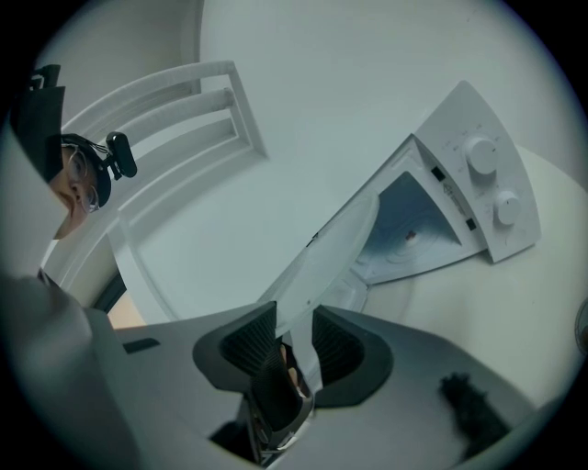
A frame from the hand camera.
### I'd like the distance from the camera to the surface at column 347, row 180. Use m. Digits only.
0.61

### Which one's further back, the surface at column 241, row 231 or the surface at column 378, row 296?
surface at column 241, row 231

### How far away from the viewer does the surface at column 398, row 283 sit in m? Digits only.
0.31

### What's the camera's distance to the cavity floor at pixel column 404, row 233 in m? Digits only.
0.37

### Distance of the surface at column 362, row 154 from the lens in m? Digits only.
0.48

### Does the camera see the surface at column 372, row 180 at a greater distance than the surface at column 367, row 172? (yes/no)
No

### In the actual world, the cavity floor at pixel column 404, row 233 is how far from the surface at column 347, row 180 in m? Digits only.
0.36

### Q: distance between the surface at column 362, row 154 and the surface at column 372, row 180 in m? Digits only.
0.38

